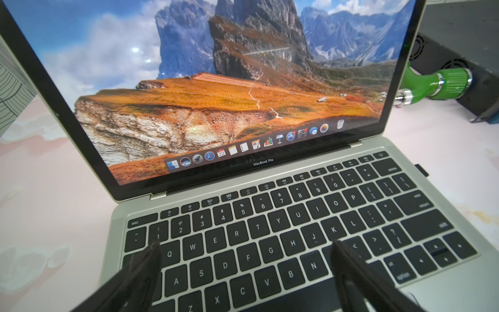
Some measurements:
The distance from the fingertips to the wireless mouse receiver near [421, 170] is 21.3 cm.
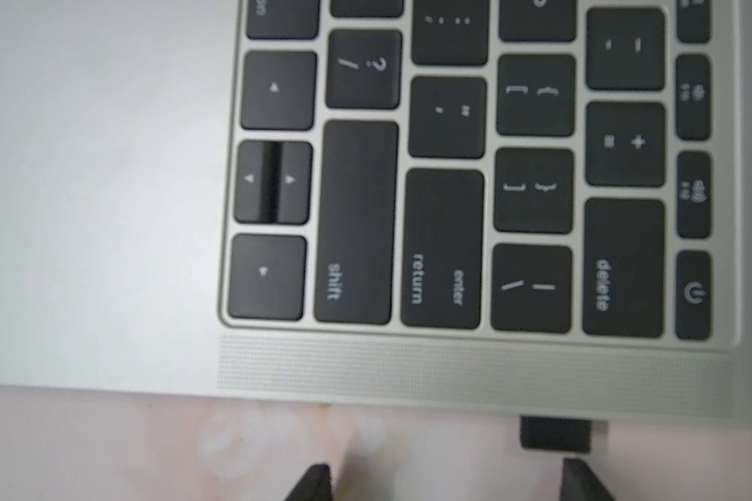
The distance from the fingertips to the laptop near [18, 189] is 11.3 cm.
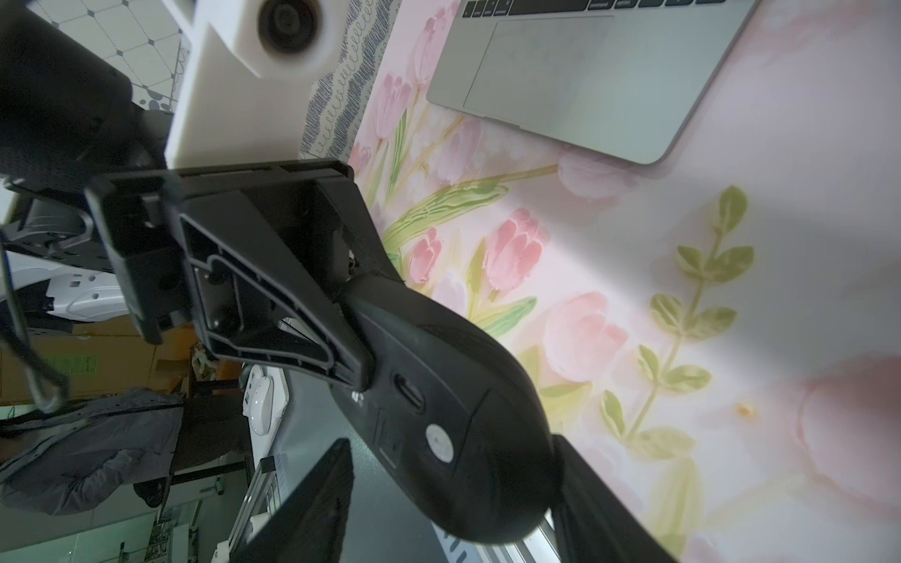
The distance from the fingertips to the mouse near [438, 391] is 2.4 cm.
